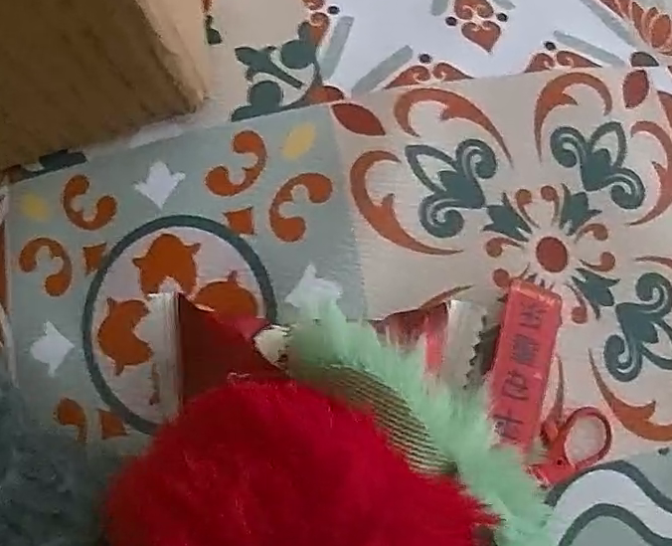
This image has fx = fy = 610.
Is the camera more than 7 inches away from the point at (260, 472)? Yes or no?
no
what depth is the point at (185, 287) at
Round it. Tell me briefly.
6 inches from the camera.
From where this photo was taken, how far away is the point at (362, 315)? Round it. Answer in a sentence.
It's about 5 inches away.
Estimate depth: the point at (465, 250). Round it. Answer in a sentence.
The point at (465, 250) sits about 5 inches away.
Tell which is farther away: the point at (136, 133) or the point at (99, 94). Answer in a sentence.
The point at (136, 133) is more distant.
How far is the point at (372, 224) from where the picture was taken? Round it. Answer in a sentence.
The depth is 6 inches.
